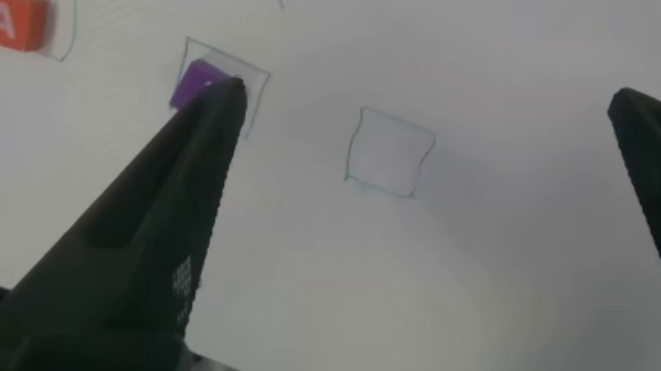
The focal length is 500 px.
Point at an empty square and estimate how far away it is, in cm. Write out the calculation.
Position in the image: (391, 153)
Endpoints: (352, 141), (421, 165)
Apparent size = √((421 − 352)² + (165 − 141)²) = 73 px
True size ≈ 4.7 cm
Depth = focal length × true size ÷ apparent size = 500 × 4.7 ÷ 73 = 32.2 cm
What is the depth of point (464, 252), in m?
0.337
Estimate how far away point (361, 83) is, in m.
0.303
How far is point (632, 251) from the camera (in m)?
0.346
